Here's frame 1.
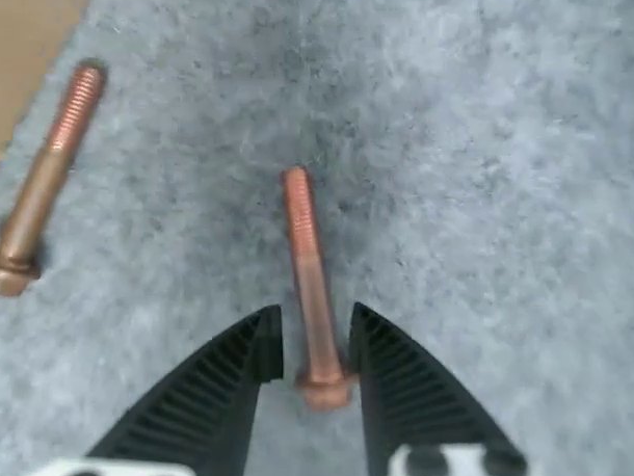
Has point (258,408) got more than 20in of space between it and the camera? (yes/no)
no
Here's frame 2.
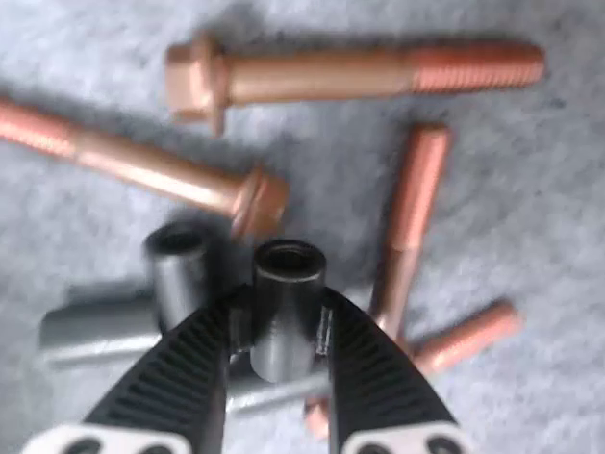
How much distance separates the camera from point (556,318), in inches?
5.3
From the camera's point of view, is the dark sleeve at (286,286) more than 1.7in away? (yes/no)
yes
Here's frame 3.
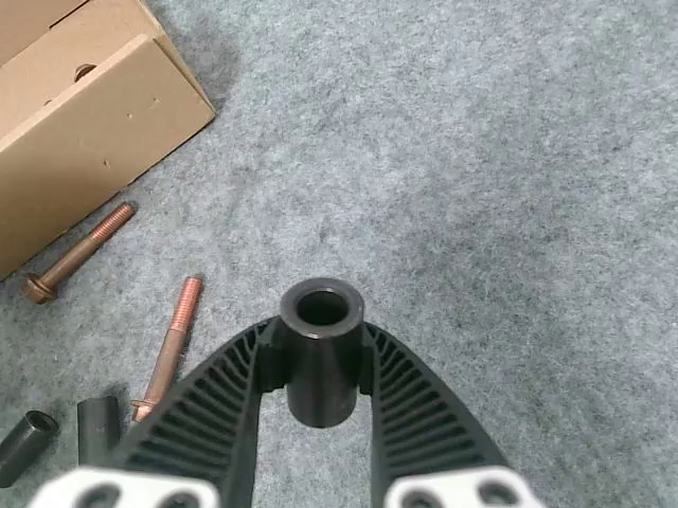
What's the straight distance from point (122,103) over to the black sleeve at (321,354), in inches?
8.2
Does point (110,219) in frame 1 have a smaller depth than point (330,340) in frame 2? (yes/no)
no
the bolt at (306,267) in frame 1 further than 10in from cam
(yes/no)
no
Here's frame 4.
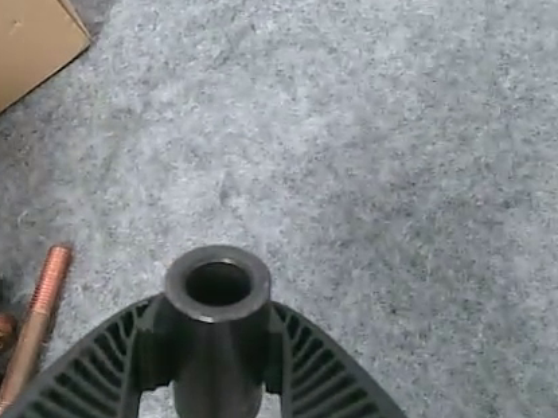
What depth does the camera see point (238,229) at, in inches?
9.7
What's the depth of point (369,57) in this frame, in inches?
10.3
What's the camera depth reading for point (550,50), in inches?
9.7
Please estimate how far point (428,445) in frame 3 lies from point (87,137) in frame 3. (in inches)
9.8
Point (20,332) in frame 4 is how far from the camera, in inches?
9.8
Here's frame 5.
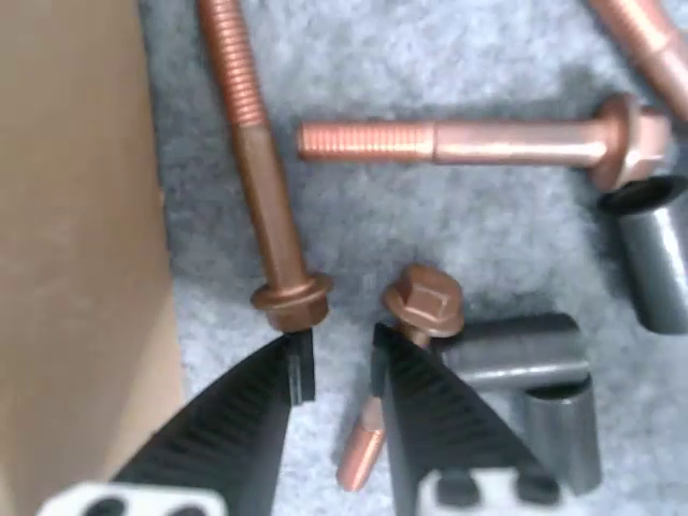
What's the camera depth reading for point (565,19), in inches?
4.1
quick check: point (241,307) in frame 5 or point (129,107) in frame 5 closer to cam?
point (129,107) in frame 5
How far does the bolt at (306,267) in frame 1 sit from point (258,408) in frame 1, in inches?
2.1
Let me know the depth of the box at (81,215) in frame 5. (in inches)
3.3
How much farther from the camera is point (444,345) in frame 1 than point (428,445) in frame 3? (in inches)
2.8
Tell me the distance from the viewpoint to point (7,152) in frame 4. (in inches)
11.3
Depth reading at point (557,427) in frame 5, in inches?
4.9
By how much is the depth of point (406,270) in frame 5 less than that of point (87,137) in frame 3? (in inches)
5.5
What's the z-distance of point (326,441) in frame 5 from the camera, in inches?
5.9
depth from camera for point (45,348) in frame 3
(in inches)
10.7
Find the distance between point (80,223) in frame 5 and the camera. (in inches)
3.3
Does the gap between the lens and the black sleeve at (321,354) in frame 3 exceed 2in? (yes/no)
yes
